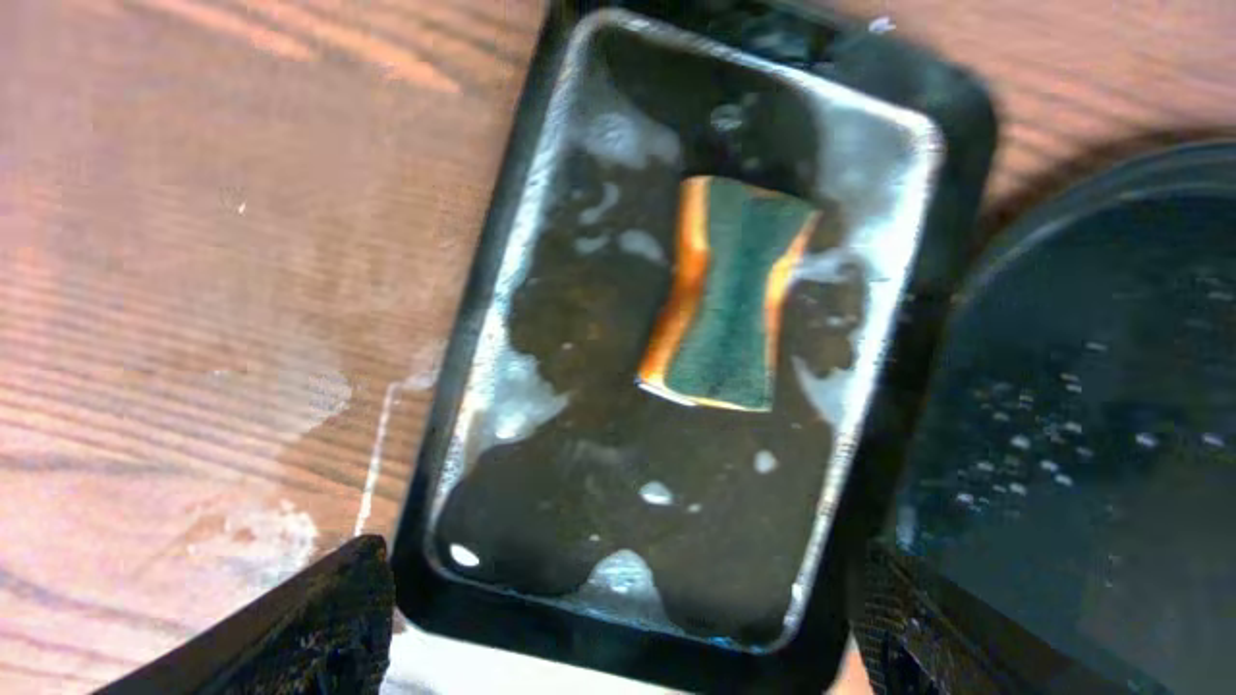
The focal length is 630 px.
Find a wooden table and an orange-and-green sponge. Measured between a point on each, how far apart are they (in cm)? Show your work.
Wooden table: at (253, 408), depth ≈ 26.1 cm
Orange-and-green sponge: at (732, 290), depth ≈ 24.8 cm
Offset in the image plane ≈ 20.4 cm
Depth offset = 26.1 - 24.8 = 1.3 cm
Total distance = √(offset in the image plane² + depth offset²) = √(20.4² + 1.3²) = 20.4 cm
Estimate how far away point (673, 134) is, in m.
0.27
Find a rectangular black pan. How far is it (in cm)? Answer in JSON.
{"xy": [493, 290], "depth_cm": 26.3}
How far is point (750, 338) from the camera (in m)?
0.25
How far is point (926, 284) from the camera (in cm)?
26.8
